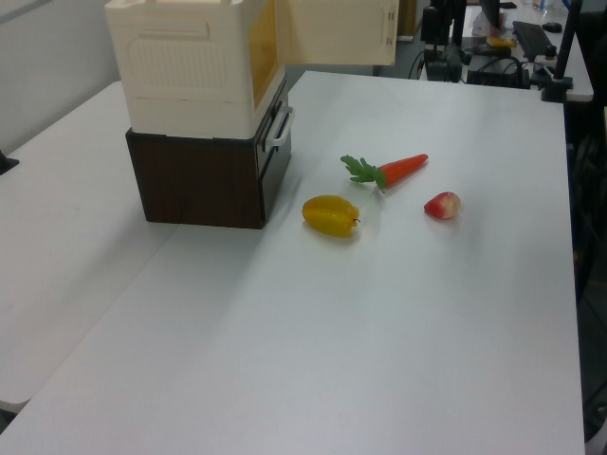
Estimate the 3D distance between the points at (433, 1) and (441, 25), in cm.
4.5
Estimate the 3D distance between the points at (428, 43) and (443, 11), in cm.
6.2
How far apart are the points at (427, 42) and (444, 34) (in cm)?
11.7
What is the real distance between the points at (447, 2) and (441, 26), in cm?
5.3
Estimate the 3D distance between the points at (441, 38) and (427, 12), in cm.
14.0
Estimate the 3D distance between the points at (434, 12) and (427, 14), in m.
0.014
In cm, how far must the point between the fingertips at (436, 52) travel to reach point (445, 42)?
4.4
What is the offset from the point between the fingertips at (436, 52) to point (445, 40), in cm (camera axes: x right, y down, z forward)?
2.2, -3.2, 2.3
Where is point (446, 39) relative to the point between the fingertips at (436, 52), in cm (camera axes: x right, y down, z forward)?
2.4, -3.3, 2.1
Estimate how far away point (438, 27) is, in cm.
107.0
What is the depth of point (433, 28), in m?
1.045
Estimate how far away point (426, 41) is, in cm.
106.2
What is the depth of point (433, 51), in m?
1.092
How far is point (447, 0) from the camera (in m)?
1.079
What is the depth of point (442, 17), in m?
1.069
